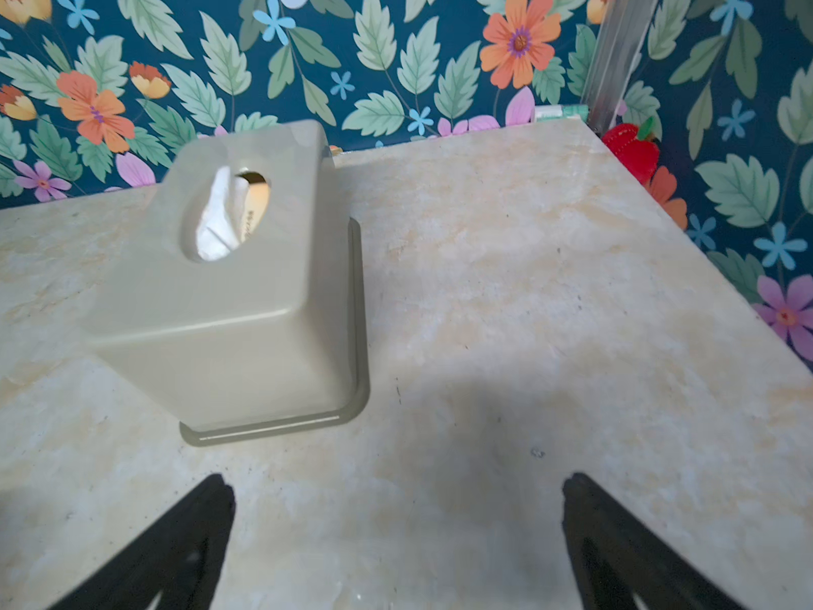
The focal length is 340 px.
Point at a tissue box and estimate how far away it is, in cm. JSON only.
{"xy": [243, 316], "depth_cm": 15.3}
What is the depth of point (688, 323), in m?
0.234
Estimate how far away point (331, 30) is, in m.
0.365
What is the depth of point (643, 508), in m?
0.175
